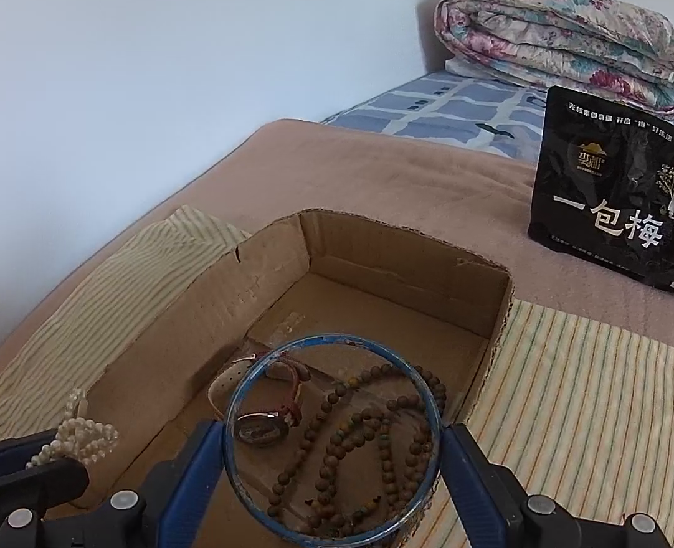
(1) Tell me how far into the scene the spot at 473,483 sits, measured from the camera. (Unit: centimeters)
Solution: 8.0 cm
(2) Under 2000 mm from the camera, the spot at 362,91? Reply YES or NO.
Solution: YES
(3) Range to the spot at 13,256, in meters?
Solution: 0.321 m
